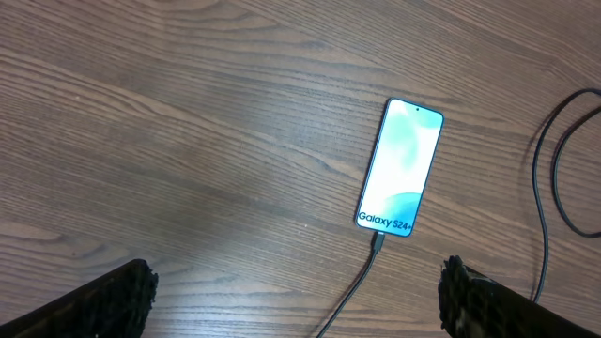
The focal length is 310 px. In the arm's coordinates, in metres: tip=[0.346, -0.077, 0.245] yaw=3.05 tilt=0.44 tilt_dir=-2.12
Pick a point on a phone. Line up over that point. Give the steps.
Phone: at (411, 123)
Spot straight below the gripper: (254, 184)
Error right in the image ~ 0.183 m
Error up in the image ~ 0.072 m
Image right, in the arm's axes = (cos(yaw), sin(yaw)) = (cos(3.05), sin(3.05)) = (-0.996, 0.091)
Image up, in the arm's axes = (-sin(yaw), cos(yaw)) = (-0.091, -0.996)
Move = error right * image right + error up * image up = 0.183 * (-0.996, 0.091) + 0.072 * (-0.091, -0.996) = (-0.189, -0.055) m
Target = tip + move = (0.346, -0.077) + (-0.189, -0.055) = (0.157, -0.132) m
Length of the move = sqrt((-0.189)**2 + (-0.055)**2) = 0.197 m
Lined up to begin with (within 0.02 m)? 0.197 >= 0.02, so no
